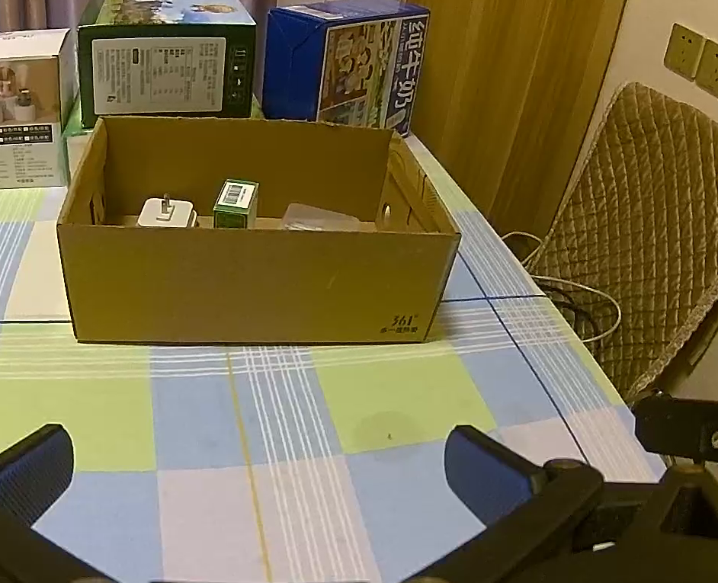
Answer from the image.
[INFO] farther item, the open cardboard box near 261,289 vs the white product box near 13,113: The white product box
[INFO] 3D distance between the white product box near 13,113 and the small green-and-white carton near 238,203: 13.8 inches
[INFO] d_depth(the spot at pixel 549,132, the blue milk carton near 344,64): 17.4 inches
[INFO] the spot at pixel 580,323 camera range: 44.7 inches
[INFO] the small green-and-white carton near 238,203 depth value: 19.1 inches
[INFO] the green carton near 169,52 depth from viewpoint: 22.6 inches
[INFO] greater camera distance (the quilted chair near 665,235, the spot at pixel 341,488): The quilted chair near 665,235
